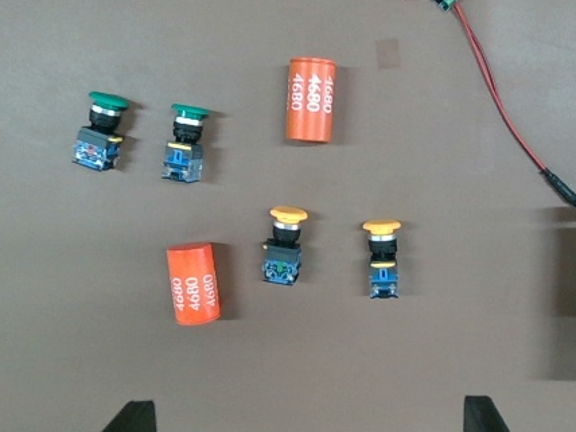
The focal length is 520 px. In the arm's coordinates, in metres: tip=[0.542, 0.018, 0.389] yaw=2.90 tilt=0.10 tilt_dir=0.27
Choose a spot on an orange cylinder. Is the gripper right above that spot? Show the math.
Orange cylinder: pixel (310, 76)
Spot straight below the gripper: (367, 223)
Gap right in the picture ≈ -0.053 m
Gap up in the picture ≈ 0.147 m
Picture right, in the arm's axes = (cos(yaw), sin(yaw)) = (cos(2.90), sin(2.90)) = (-0.971, 0.239)
Picture up, in the arm's axes = (-sin(yaw), cos(yaw)) = (-0.239, -0.971)
Move = gap right · picture right + gap up · picture up = -0.053 · (-0.971, 0.239) + 0.147 · (-0.239, -0.971) = (0.016, -0.155) m
Goal = tip + move = (0.542, 0.018) + (0.016, -0.155) = (0.558, -0.137) m
Length of the move = √(0.016² + (-0.155)²) = 0.156 m
Lined up (within 0.02 m)? 0.156 ≥ 0.02, so no
